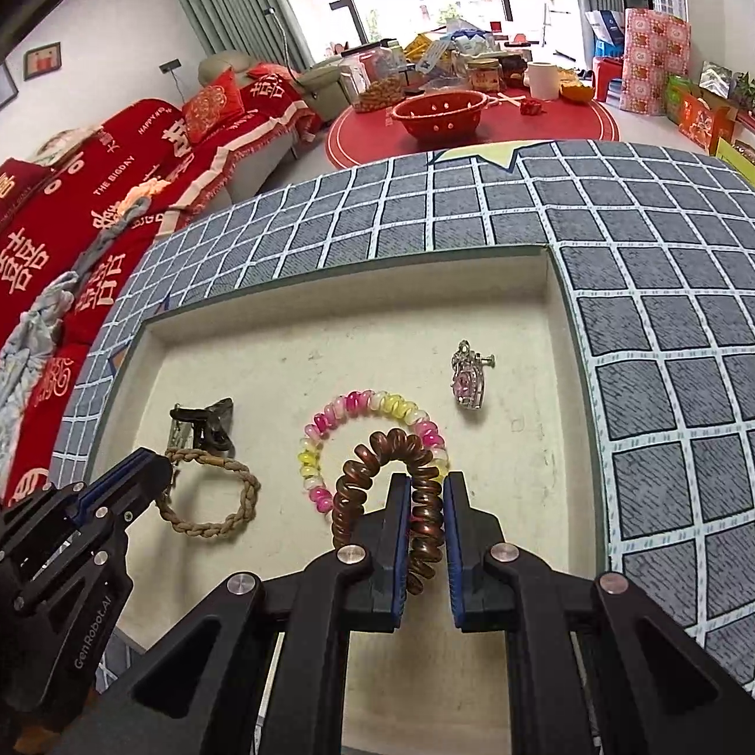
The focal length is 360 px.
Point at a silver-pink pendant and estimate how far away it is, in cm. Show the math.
Position in the image: (469, 382)
Opposite edges: (459, 407), (475, 352)
Span in the image = √((475 - 459)² + (407 - 352)²) = 57 px
Actual span ≈ 2.5 cm
Distance = focal length · actual span / span in the image = 360 · 2.5 / 57 = 15.8 cm
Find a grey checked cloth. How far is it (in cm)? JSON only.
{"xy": [696, 347], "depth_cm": 14.7}
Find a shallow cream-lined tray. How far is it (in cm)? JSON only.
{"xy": [556, 323], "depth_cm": 15.4}
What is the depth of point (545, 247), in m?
0.15
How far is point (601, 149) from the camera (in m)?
0.25
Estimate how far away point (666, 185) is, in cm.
21.0
